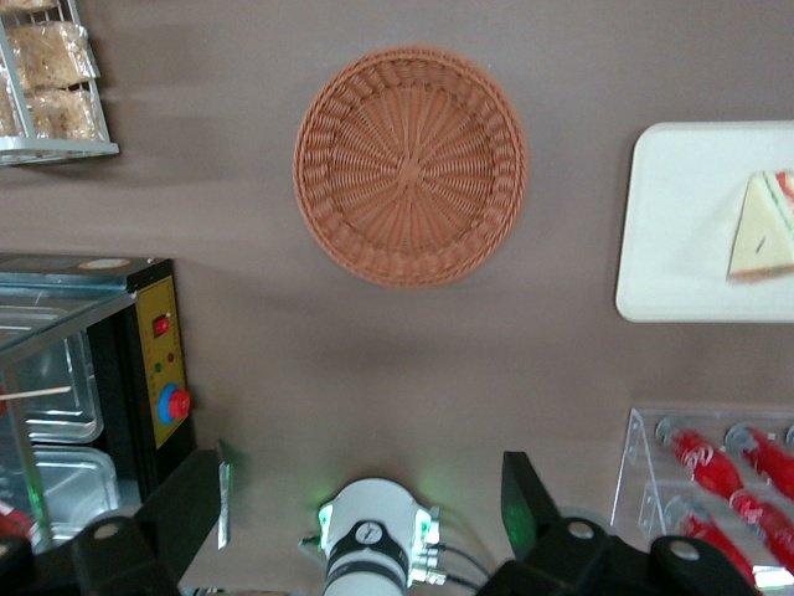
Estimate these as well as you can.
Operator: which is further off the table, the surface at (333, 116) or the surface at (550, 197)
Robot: the surface at (333, 116)
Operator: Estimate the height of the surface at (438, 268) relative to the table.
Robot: about 4.2 cm
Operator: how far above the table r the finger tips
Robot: about 53.6 cm
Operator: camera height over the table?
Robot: about 67.6 cm
